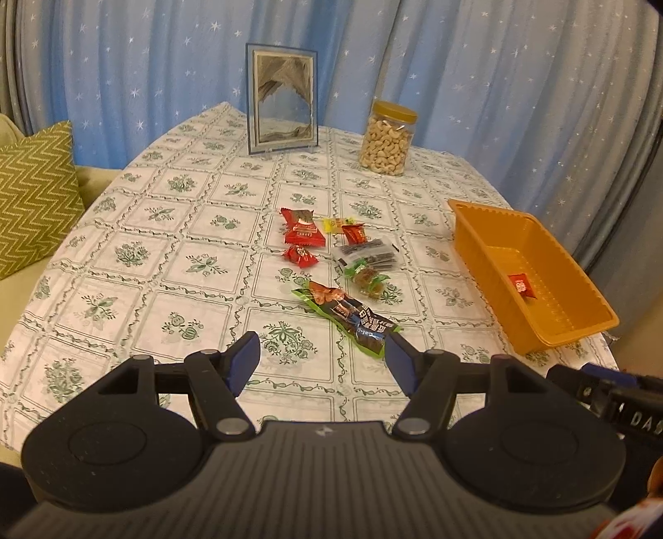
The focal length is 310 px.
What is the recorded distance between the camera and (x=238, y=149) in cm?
58.1

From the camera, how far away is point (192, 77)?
2.413 ft

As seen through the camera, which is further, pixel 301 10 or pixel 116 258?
pixel 301 10

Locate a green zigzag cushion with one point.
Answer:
[33, 195]

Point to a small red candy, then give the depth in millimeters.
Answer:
(301, 256), 352 millimeters

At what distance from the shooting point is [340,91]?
2.481ft

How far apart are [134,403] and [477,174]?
0.899m

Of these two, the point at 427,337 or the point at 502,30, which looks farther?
the point at 502,30

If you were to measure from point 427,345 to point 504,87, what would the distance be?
94.9 centimetres

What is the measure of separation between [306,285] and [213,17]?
81.0cm

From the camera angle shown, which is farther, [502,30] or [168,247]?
[502,30]

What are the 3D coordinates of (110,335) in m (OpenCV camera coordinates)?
(-0.201, 0.068, 0.236)

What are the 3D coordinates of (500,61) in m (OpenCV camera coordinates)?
(0.565, -0.642, 0.716)

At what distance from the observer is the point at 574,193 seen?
3.274 ft

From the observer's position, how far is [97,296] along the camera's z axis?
0.865ft

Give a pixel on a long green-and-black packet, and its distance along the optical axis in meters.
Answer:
(348, 315), 0.294 meters

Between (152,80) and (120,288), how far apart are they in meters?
0.789

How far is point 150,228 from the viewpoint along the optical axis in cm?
36.1

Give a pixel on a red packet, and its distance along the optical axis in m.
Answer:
[303,229], 0.378 m

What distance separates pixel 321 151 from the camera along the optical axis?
64.3 centimetres

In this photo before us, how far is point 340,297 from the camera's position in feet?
0.994
